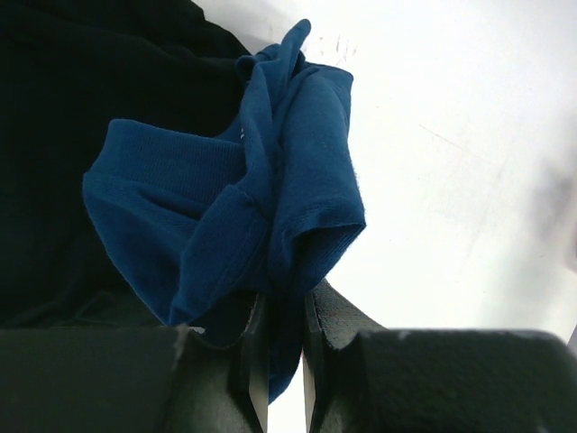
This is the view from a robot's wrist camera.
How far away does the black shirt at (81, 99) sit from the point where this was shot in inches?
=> 9.3 inches.
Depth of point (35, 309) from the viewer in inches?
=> 9.8 inches.
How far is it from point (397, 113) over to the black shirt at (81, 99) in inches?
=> 11.9 inches.
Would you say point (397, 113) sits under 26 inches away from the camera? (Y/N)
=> Y.
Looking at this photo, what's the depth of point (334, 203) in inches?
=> 3.8 inches.
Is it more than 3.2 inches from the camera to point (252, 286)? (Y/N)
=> Y.
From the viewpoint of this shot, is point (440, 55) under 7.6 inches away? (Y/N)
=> N.
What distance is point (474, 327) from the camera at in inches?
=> 23.0 inches.
